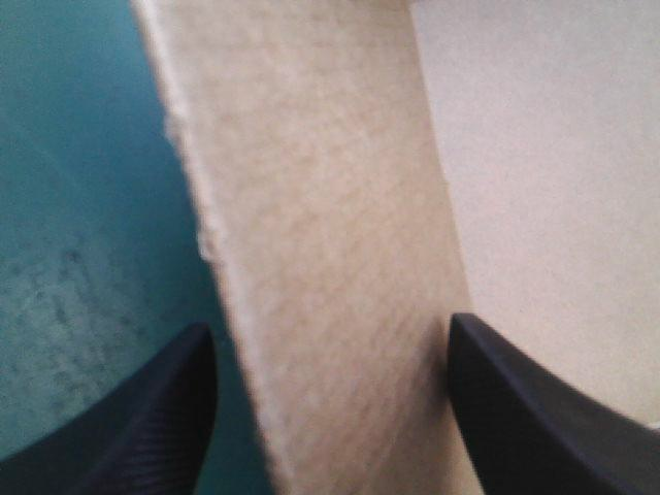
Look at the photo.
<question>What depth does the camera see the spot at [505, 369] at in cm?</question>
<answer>9</answer>
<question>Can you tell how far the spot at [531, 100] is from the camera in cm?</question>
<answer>15</answer>
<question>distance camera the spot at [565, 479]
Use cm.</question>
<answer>7</answer>
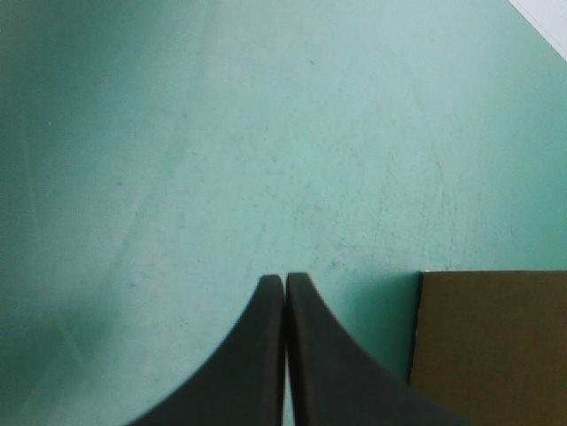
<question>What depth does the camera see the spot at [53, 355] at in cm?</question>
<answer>17</answer>
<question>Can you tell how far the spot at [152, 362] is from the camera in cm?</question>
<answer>19</answer>
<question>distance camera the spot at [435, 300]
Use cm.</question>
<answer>27</answer>
